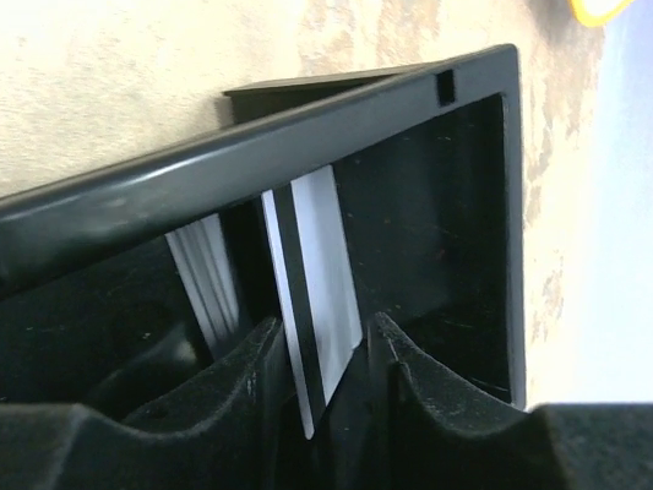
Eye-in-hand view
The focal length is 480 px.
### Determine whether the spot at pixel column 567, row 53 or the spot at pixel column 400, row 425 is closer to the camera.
spot at pixel column 400, row 425

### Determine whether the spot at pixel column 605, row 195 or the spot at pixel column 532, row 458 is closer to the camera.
spot at pixel column 532, row 458

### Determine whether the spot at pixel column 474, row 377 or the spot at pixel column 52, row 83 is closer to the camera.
spot at pixel column 52, row 83

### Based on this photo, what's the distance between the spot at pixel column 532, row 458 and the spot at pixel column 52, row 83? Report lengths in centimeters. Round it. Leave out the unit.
13

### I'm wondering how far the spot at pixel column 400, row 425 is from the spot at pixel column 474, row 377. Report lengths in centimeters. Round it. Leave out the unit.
9

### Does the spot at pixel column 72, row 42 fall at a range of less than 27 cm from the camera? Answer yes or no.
Yes.

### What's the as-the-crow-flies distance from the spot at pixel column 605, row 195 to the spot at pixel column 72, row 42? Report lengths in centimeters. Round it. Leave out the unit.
40

